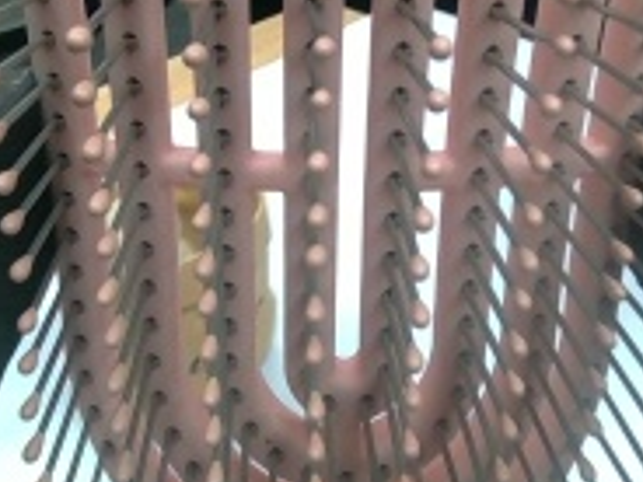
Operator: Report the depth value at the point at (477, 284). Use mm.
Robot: I'd say 105 mm.
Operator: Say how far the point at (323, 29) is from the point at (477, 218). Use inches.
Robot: 1.3 in or so.
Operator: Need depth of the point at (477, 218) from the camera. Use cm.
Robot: About 10.1 cm.
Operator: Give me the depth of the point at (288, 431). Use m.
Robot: About 0.109 m from the camera.
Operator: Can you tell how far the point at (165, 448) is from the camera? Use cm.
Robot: About 10.8 cm.
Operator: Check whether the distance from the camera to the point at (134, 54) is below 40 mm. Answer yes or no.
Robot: no
